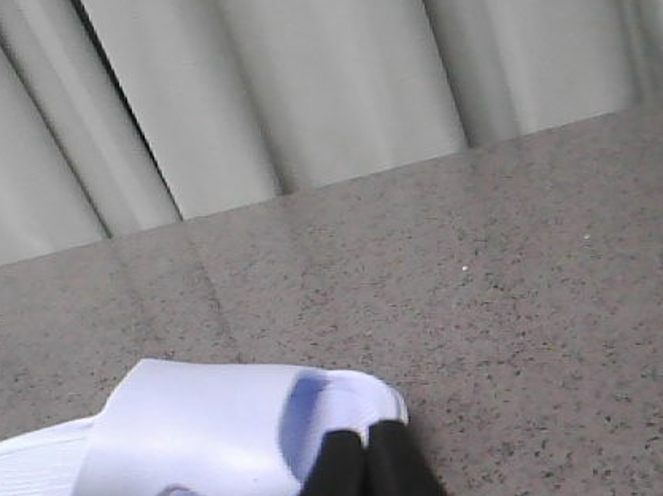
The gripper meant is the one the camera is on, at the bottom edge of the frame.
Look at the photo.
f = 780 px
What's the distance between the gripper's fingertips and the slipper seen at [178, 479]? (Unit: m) Close to 0.205 m.
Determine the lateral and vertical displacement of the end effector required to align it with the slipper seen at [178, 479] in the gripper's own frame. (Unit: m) Move 0.071 m left and 0.110 m down.
